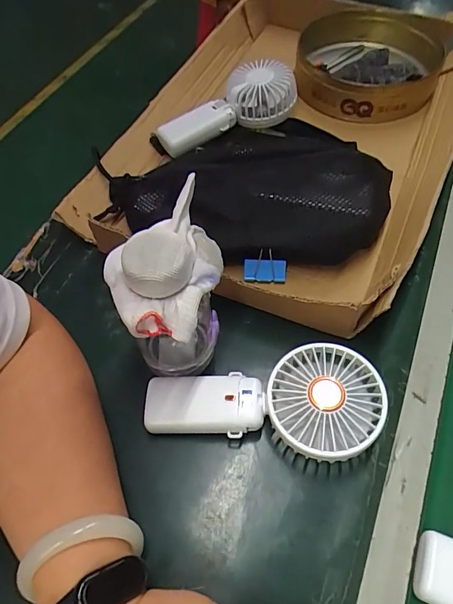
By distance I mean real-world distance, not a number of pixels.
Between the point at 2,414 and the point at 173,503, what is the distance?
0.14 meters

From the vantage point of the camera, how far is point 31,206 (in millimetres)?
1448

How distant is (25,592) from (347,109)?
0.57m

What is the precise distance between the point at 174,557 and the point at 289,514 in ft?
0.29

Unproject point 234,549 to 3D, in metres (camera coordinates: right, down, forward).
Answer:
(0.006, 0.180, 0.307)

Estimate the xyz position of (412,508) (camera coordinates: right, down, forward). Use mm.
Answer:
(143, 159, 326)

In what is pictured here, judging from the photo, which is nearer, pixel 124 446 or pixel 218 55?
pixel 124 446

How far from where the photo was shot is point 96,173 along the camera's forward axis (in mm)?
462

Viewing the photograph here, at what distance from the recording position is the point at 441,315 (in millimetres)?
406

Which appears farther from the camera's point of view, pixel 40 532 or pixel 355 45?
pixel 355 45

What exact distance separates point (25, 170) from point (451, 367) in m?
1.51

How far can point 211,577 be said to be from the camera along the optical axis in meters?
0.30

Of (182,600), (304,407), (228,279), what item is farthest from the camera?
(228,279)

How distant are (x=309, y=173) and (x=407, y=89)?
0.715 ft

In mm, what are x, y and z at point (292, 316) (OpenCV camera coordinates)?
(61, 14, 391)

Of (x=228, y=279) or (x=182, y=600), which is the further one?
(x=228, y=279)

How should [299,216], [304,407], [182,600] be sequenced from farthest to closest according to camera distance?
[299,216] → [304,407] → [182,600]

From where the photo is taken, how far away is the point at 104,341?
0.40 metres

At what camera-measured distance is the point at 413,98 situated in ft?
1.75

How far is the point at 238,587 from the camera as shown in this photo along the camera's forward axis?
295 mm

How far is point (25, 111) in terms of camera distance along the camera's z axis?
5.037ft

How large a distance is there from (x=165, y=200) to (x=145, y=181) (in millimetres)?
39

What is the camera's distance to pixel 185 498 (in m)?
0.32
